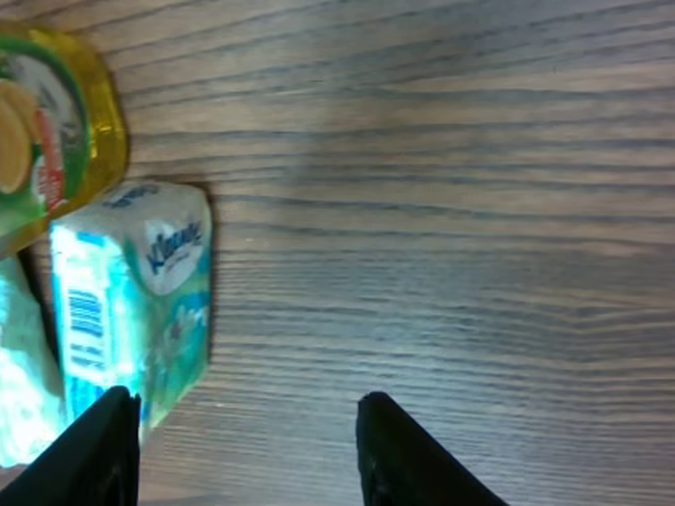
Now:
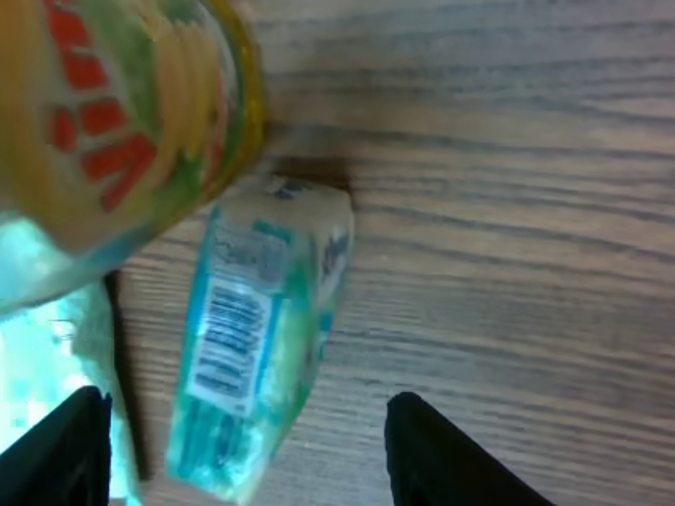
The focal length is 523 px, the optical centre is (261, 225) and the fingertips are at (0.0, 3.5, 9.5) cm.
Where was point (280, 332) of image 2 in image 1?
[119, 317]
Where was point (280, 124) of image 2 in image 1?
[140, 135]
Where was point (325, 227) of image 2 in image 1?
[143, 227]
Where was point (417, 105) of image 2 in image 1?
[247, 105]
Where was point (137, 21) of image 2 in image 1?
out of view
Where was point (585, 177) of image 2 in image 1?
[400, 152]
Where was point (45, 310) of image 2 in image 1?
out of view
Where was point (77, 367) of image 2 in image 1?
[7, 358]
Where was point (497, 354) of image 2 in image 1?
[357, 313]
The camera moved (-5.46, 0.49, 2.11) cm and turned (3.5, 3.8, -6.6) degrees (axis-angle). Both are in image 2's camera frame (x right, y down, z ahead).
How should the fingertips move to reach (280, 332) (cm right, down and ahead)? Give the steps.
Match in image 1: (119, 317)
Lens distortion: small
With the camera's turn undone = (119, 317) rotated by (-3.5, -3.8, 6.6) degrees = (67, 333)
Parallax in x = 67 - 280 = -213 px
Pixels from centre = 67 - 261 = -194 px
Depth = (focal length · move right - pixels from centre · move ahead) / parallax = (523 · (-5.46) - (-194) · 2.11) / (-213) = (-2855.58 - (-409.34)) / (-213) = -2446.24 / (-213) = 11.5 cm
Right of the camera = (x - centre x) · depth / focal length = (280 - 261) · 11.5 / 523 = 0.4 cm
Down from the camera = (y - centre y) · depth / focal length = (332 - 225) · 11.5 / 523 = 2.4 cm
Offset = (right, down, depth) - fingertips = (0.4, 2.4, 11.5) - (0.0, 3.5, 9.5) = (0.4, -1.1, 2.0) cm
Between the fingers? no
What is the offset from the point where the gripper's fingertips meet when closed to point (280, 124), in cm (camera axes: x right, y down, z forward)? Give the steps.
Match in image 1: (140, 135)
Lens distortion: small
With the camera's turn undone = (140, 135) rotated by (-3.5, -3.8, 6.6) degrees = (114, 151)
Parallax in x = 114 - 280 = -166 px
Pixels from centre = 114 - 261 = -147 px
Depth = (focal length · move right - pixels from centre · move ahead) / parallax = (523 · (-5.46) - (-147) · 2.11) / (-166) = (-2855.58 - (-310.17)) / (-166) = -2545.41 / (-166) = 15.3 cm
Right of the camera = (x - centre x) · depth / focal length = (280 - 261) · 15.3 / 523 = 0.6 cm
Down from the camera = (y - centre y) · depth / focal length = (124 - 225) · 15.3 / 523 = -3.0 cm
Offset = (right, down, depth) - fingertips = (0.6, -3.0, 15.3) - (0.0, 3.5, 9.5) = (0.6, -6.5, 5.8) cm
Between the fingers? no
